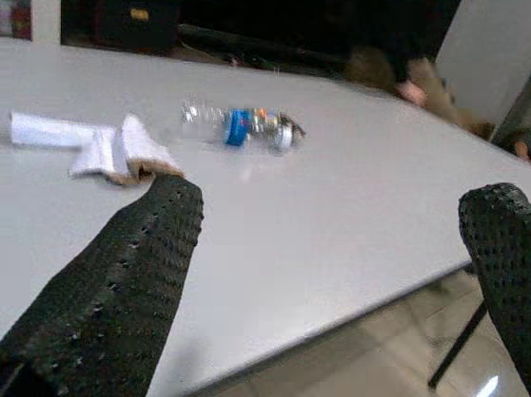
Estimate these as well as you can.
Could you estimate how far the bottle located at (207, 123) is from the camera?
19.5 in
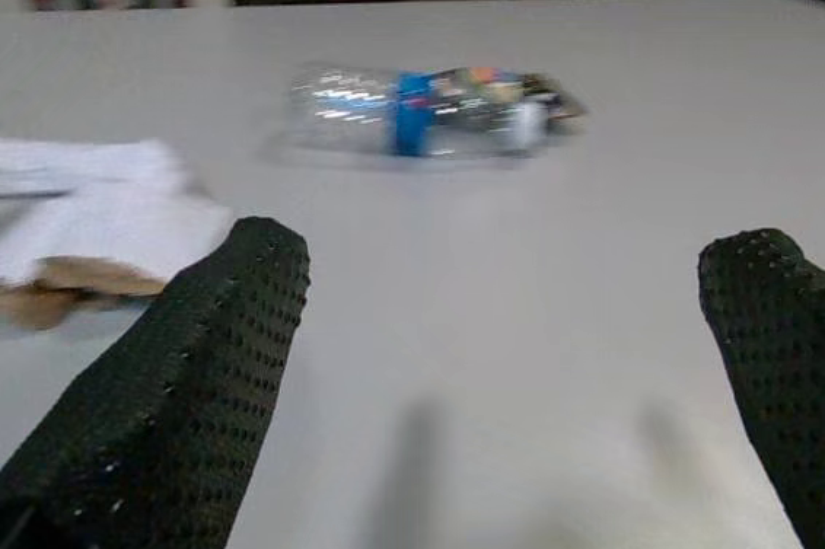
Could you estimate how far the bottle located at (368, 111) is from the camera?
13.4 in
